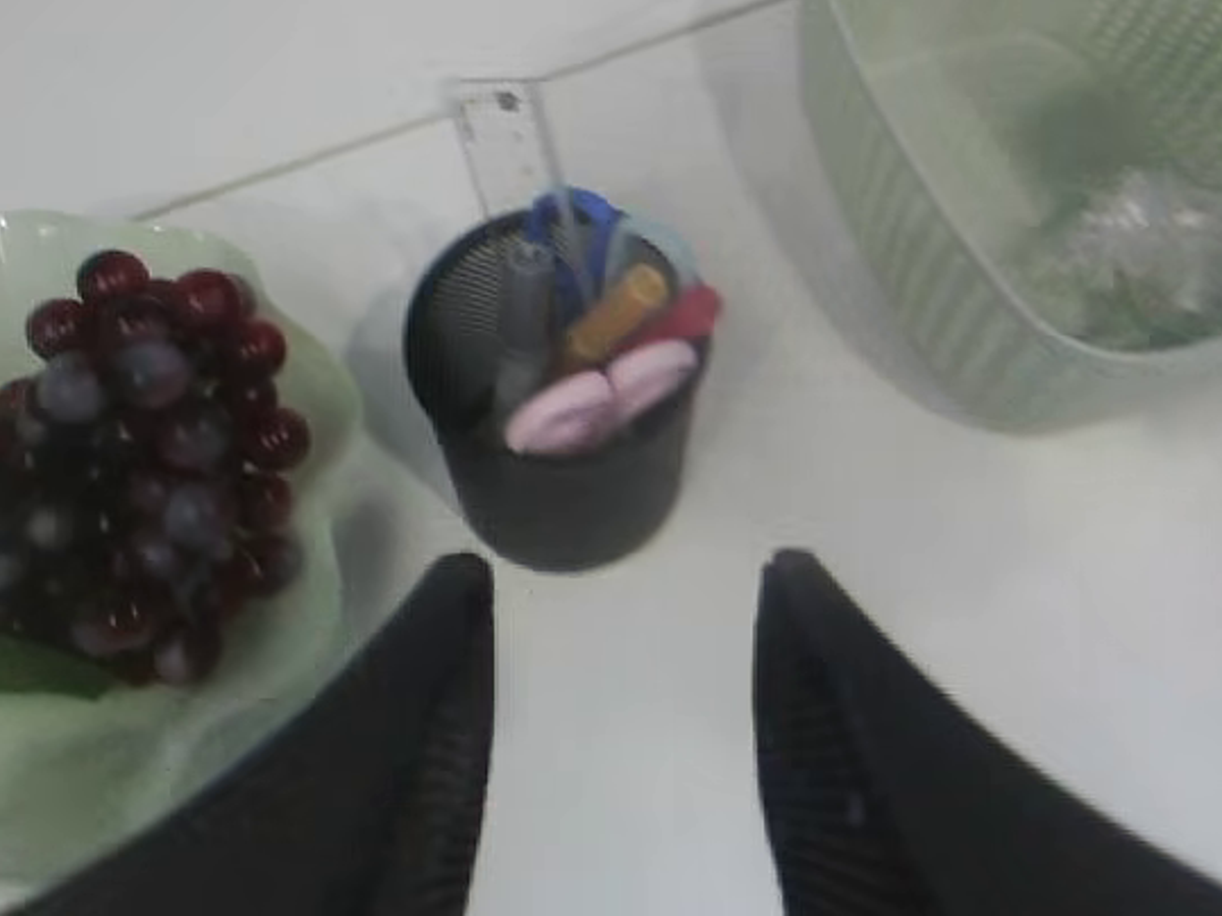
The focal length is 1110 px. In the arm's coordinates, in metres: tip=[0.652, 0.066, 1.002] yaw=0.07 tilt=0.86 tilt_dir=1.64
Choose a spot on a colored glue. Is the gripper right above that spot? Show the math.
Colored glue: at (617, 309)
Spot straight below the gripper: (616, 827)
Offset right in the picture ≈ 0.000 m
Offset up in the picture ≈ 0.111 m
Picture right, in the arm's axes = (cos(yaw), sin(yaw)) = (cos(0.07), sin(0.07)) = (0.998, 0.070)
Picture up, in the arm's axes = (-sin(yaw), cos(yaw)) = (-0.070, 0.998)
Move = offset right × picture right + offset up × picture up = 0.000 × (0.998, 0.070) + 0.111 × (-0.070, 0.998) = (-0.008, 0.111) m
Goal = tip + move = (0.652, 0.066) + (-0.008, 0.111) = (0.644, 0.177) m
Distance to move = √((-0.008)² + 0.111²) = 0.111 m
Lined up (within 0.02 m)? 0.111 ≥ 0.02, so no
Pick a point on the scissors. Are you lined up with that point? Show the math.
Scissors: at (601, 397)
Spot straight below the gripper: (616, 827)
Offset right in the picture ≈ -0.004 m
Offset up in the picture ≈ 0.084 m
Picture right, in the arm's axes = (cos(yaw), sin(yaw)) = (cos(0.07), sin(0.07)) = (0.998, 0.070)
Picture up, in the arm's axes = (-sin(yaw), cos(yaw)) = (-0.070, 0.998)
Move = offset right × picture right + offset up × picture up = -0.004 × (0.998, 0.070) + 0.084 × (-0.070, 0.998) = (-0.010, 0.084) m
Goal = tip + move = (0.652, 0.066) + (-0.010, 0.084) = (0.642, 0.150) m
Distance to move = √((-0.010)² + 0.084²) = 0.085 m
Lined up (within 0.02 m)? 0.085 ≥ 0.02, so no
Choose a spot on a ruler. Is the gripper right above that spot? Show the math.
Ruler: at (504, 146)
Spot straight below the gripper: (616, 827)
Offset right in the picture ≈ -0.046 m
Offset up in the picture ≈ 0.255 m
Picture right, in the arm's axes = (cos(yaw), sin(yaw)) = (cos(0.07), sin(0.07)) = (0.998, 0.070)
Picture up, in the arm's axes = (-sin(yaw), cos(yaw)) = (-0.070, 0.998)
Move = offset right × picture right + offset up × picture up = -0.046 × (0.998, 0.070) + 0.255 × (-0.070, 0.998) = (-0.064, 0.251) m
Goal = tip + move = (0.652, 0.066) + (-0.064, 0.251) = (0.588, 0.317) m
Distance to move = √((-0.064)² + 0.251²) = 0.259 m
Lined up (within 0.02 m)? 0.259 ≥ 0.02, so no
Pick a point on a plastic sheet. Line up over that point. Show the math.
Plastic sheet: at (1139, 246)
Spot straight below the gripper: (616, 827)
Offset right in the picture ≈ 0.180 m
Offset up in the picture ≈ 0.184 m
Picture right, in the arm's axes = (cos(yaw), sin(yaw)) = (cos(0.07), sin(0.07)) = (0.998, 0.070)
Picture up, in the arm's axes = (-sin(yaw), cos(yaw)) = (-0.070, 0.998)
Move = offset right × picture right + offset up × picture up = 0.180 × (0.998, 0.070) + 0.184 × (-0.070, 0.998) = (0.167, 0.196) m
Goal = tip + move = (0.652, 0.066) + (0.167, 0.196) = (0.819, 0.262) m
Distance to move = √(0.167² + 0.196²) = 0.257 m
Already lined up (within 0.02 m)? 0.257 ≥ 0.02, so no
